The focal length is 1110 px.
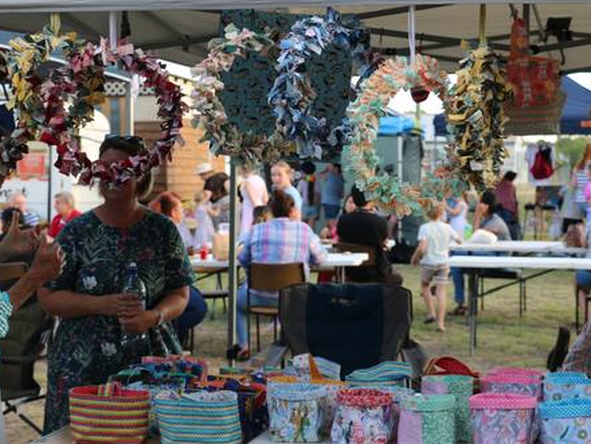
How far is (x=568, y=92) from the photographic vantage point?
42.9 feet

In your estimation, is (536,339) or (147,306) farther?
(536,339)

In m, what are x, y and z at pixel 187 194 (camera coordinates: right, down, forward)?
(-1.90, -0.48, 19.37)

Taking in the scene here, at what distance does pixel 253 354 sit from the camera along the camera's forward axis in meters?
8.97

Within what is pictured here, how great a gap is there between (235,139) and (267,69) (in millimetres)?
288

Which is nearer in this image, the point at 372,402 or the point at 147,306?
the point at 372,402

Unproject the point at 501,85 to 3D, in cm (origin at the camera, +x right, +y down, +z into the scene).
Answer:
(62, -41, 332)

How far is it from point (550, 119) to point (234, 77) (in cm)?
358

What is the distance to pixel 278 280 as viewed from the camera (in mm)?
8167

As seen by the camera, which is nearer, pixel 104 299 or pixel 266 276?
pixel 104 299

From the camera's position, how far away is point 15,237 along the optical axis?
3496mm

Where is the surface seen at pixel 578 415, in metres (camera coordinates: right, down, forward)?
(0.72, 0.49, 2.84)

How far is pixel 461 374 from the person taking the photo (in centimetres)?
331

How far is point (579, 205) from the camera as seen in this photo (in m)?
15.7

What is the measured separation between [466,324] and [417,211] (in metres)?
7.50

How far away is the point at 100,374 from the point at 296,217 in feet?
16.3

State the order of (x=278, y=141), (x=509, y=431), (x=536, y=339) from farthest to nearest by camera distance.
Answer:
(x=536, y=339)
(x=278, y=141)
(x=509, y=431)

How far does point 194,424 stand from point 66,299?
38.0 inches

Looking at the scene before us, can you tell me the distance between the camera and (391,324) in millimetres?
5241

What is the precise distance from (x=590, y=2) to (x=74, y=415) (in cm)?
182

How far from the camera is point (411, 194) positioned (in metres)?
3.49

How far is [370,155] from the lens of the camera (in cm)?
355

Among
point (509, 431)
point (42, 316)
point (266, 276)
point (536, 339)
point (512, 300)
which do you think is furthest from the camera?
point (512, 300)
